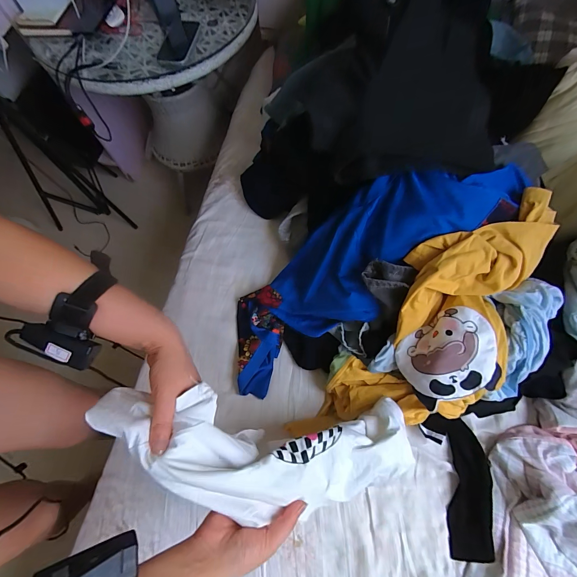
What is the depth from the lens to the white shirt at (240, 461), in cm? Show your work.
Edge pixels: (91, 427), (414, 457)
Actual size parallel to the image plane ~ 39.2 cm
Size in pixels = sqrt((414 - 91)**2 + (457 - 427)**2) = 324 px
Focal length ~ 300 px
Depth = focal length * actual size / size in pixels = 300 * 39.2 / 324 = 36.3 cm
